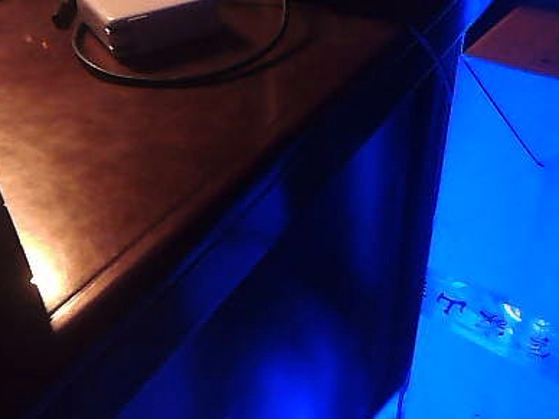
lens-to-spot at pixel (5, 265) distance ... 24.2 cm.
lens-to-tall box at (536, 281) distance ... 40.4 cm.
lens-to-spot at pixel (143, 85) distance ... 41.3 cm.
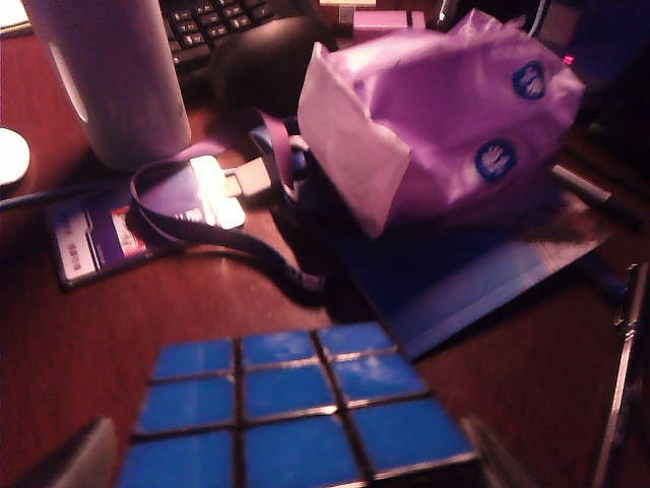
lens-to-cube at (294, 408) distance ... 8.7 cm.
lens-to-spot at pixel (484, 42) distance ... 24.6 cm.
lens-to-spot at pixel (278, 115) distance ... 33.8 cm.
